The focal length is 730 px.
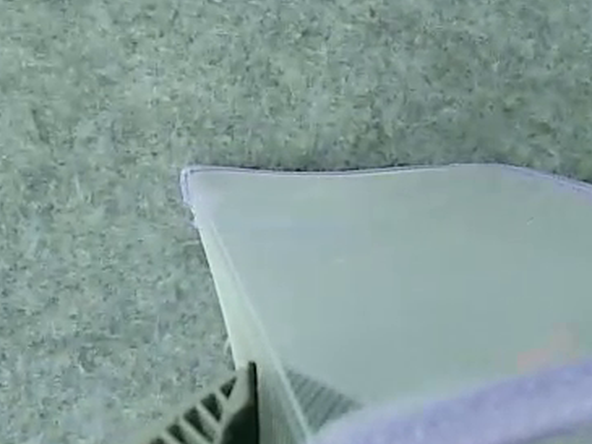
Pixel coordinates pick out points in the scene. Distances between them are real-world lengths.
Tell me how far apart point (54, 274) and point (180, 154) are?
0.219ft

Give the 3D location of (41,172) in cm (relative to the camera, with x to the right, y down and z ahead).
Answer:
(-9.8, -1.9, 28.8)

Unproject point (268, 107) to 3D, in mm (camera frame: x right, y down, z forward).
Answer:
(-11, -46, 301)

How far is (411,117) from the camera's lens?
0.31 metres

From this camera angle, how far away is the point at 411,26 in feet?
1.03

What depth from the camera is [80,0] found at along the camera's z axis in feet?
1.00

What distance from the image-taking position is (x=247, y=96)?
302 mm

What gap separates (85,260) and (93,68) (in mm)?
77

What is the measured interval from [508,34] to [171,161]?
0.15 m

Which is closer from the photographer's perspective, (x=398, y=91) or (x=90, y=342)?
(x=90, y=342)

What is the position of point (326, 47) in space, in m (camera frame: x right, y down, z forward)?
(0.013, -0.072, 0.309)

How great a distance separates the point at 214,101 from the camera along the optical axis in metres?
0.30

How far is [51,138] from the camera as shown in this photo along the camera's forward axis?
0.29 metres

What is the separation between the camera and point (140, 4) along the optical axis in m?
0.31

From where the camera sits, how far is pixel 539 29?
319 millimetres

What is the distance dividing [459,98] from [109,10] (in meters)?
0.15

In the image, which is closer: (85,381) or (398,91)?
(85,381)

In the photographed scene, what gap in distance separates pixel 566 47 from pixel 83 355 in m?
0.24

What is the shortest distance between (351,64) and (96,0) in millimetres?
106

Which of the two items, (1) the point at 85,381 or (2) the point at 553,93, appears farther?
(2) the point at 553,93

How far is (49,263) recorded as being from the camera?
0.28 metres
